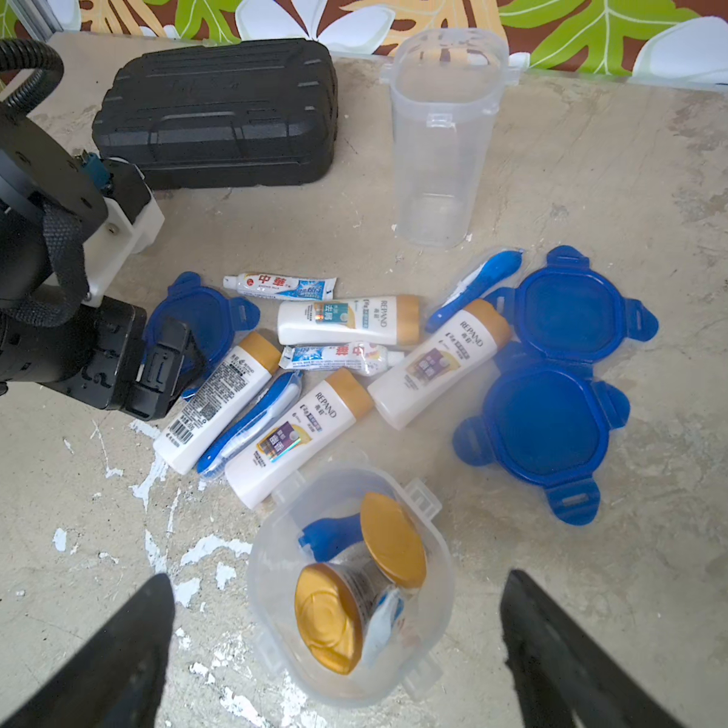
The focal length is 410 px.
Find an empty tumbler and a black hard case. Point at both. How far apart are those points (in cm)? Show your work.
Empty tumbler: at (444, 140), depth ≈ 27.5 cm
Black hard case: at (219, 112), depth ≈ 39.8 cm
Gap across the image ≈ 20.5 cm
Depth gap = 39.8 - 27.5 = 12.3 cm
Straight-line distance = √(gap across the image² + depth gap²) = √(20.5² + 12.3²) = 23.9 cm
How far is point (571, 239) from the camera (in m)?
0.368
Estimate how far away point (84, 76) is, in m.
0.585
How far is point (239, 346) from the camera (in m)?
0.348
